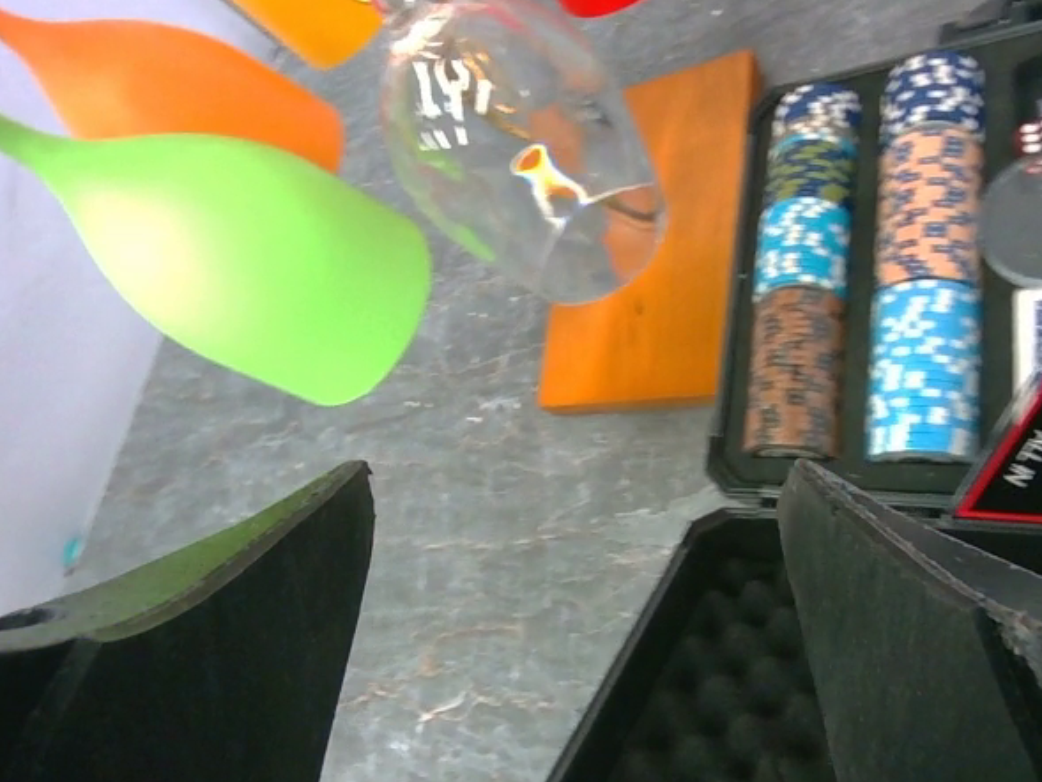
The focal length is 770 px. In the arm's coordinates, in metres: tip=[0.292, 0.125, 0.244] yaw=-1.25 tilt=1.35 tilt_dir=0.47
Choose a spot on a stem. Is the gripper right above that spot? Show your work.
Stem: pixel (0, 133)
Where the gripper would land: (870, 612)
Gap right in the image ≈ -0.144 m
Gap up in the image ≈ 0.102 m
Image right, in the arm's axes = (cos(yaw), sin(yaw)) = (cos(-1.25), sin(-1.25)) = (0.315, -0.949)
Image up, in the arm's axes = (-sin(yaw), cos(yaw)) = (0.949, 0.315)
Move = gap right · image right + gap up · image up = -0.144 · (0.315, -0.949) + 0.102 · (0.949, 0.315) = (0.051, 0.169) m
New position = tip + move = (0.292, 0.125) + (0.051, 0.169) = (0.343, 0.294) m
Distance to move = √(0.051² + 0.169²) = 0.177 m
Lined up (within 0.02 m)? 0.177 ≥ 0.02, so no
